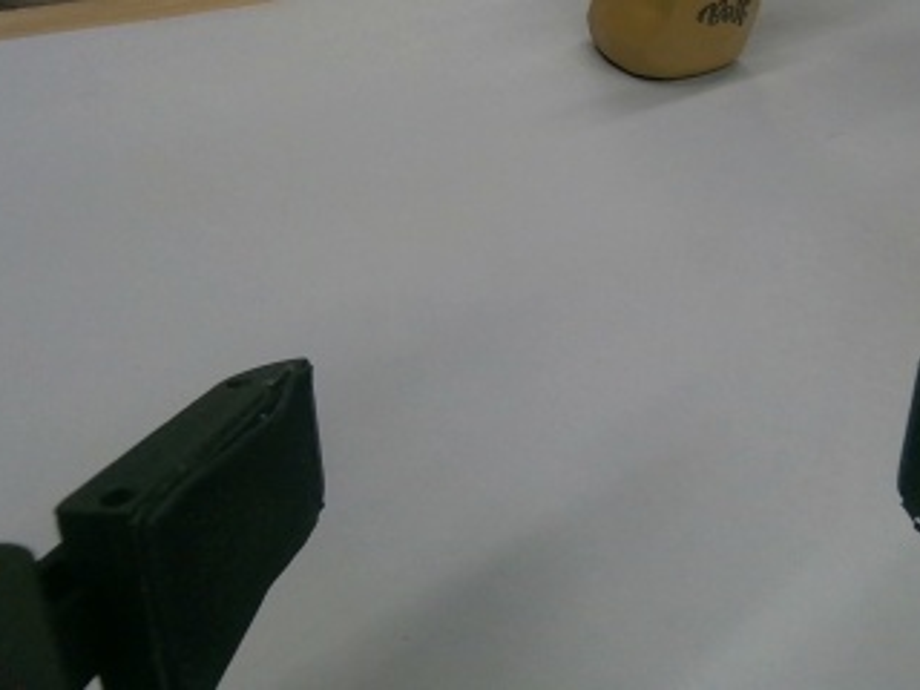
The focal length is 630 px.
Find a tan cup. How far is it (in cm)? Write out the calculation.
Location: (668, 38)
Edge pixels: (593, 38), (746, 38)
Size in pixels = 746 - 593 = 153 px
Physical size ~ 7.6 cm
Depth = focal length * physical size / size in pixels = 630 * 7.6 / 153 = 31.3 cm
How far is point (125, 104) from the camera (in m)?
0.259
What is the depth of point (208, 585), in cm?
6.7
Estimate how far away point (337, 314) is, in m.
0.190
